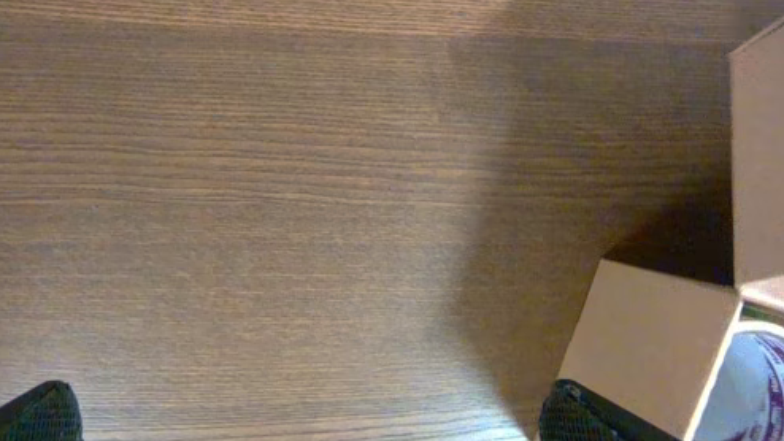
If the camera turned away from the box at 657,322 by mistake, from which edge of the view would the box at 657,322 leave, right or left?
right

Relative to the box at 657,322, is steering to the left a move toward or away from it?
away from

